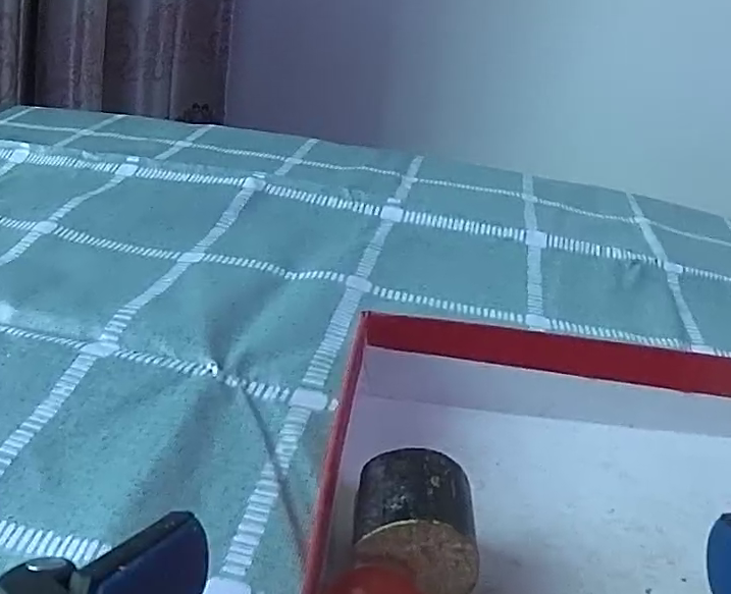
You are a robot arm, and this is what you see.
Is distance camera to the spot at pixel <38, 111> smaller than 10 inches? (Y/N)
N
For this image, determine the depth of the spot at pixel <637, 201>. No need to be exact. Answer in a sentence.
The range from the camera to the spot at pixel <637, 201> is 24 inches.
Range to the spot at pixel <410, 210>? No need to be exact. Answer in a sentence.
The scene depth at the spot at pixel <410, 210> is 19 inches.
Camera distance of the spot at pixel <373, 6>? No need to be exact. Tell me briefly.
The depth of the spot at pixel <373, 6> is 46 inches.
